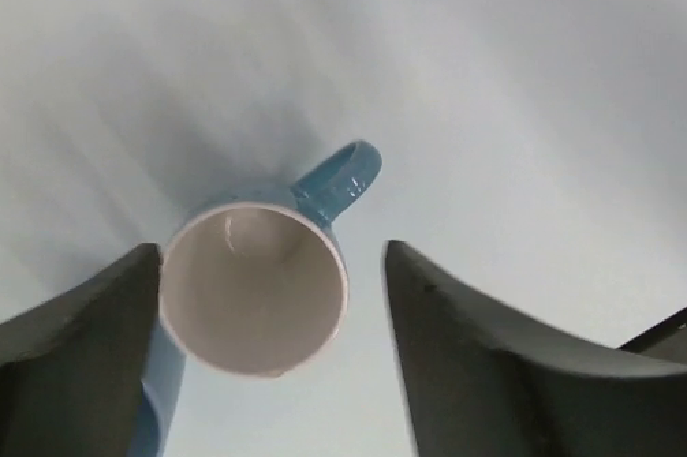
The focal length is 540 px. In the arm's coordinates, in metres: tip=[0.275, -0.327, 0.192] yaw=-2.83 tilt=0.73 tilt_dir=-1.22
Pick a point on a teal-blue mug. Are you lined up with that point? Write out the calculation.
Teal-blue mug: pixel (253, 274)
Going straight down, the gripper lands at: (279, 207)
Offset right in the image: about -0.019 m
Offset up in the image: about -0.056 m
Image right, in the arm's axes = (cos(yaw), sin(yaw)) = (cos(-2.83), sin(-2.83)) = (-0.952, -0.307)
Image up, in the arm's axes = (-sin(yaw), cos(yaw)) = (0.307, -0.952)
Move = offset right * image right + offset up * image up = -0.019 * (-0.952, -0.307) + (-0.056) * (0.307, -0.952) = (0.001, 0.059) m
Goal = tip + move = (0.275, -0.327) + (0.001, 0.059) = (0.276, -0.268) m
Distance to move = sqrt(0.001^2 + 0.059^2) = 0.059 m
Lined up (within 0.02 m)? 0.059 >= 0.02, so no
